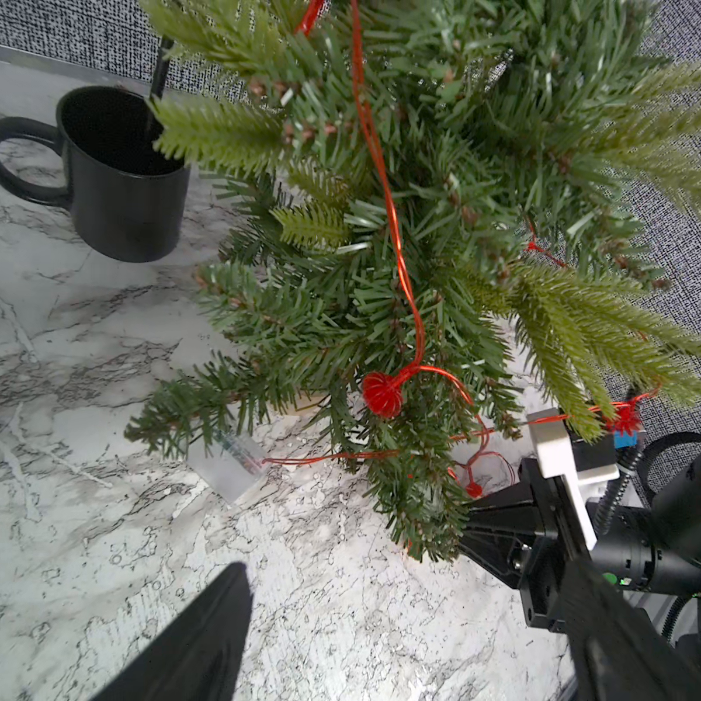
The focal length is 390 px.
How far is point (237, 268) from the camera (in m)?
0.145
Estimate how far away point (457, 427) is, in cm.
18.5
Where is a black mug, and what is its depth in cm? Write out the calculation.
Position in the image: (120, 195)
Endpoints: (67, 209), (142, 97)
Size in pixels = √((142 − 67)² + (209 − 97)²) = 135 px
Real size ≈ 10.0 cm
Distance = focal length × real size ÷ size in pixels = 390 × 10.0 ÷ 135 = 28.9 cm
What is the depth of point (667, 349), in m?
0.204
